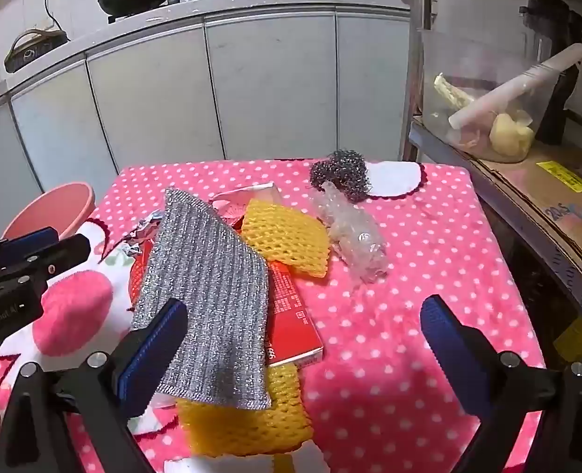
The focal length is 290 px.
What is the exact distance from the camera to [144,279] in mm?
155

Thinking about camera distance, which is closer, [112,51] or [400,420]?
[400,420]

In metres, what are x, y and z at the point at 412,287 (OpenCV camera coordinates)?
(0.104, 0.045, 0.231)

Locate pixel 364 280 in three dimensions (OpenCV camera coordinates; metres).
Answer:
(0.063, 0.039, 0.243)

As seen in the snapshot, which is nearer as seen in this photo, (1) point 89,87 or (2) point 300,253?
(2) point 300,253

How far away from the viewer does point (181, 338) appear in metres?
0.102

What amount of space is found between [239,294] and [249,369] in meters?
0.050

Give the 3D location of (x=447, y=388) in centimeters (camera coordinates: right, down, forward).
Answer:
(10.7, 10.9, 15.9)

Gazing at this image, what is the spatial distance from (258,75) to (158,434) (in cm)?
88.0

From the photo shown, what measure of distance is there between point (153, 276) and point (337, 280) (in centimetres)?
15.1

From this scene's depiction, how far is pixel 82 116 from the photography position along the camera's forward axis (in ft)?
2.303

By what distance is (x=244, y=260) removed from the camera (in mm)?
199

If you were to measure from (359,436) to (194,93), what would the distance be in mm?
900

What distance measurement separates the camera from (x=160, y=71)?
0.692 meters

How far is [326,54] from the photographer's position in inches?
29.93

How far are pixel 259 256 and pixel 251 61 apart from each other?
0.755m

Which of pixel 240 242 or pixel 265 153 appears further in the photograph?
pixel 265 153

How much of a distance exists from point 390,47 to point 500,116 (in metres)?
0.638

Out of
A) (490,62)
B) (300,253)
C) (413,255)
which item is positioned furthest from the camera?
(490,62)

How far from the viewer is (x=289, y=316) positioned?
0.642 feet

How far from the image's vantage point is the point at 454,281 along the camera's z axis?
0.747 ft

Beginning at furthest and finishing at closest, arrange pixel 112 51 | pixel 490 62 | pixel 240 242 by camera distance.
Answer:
pixel 112 51 → pixel 490 62 → pixel 240 242

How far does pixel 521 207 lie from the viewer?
0.254 meters
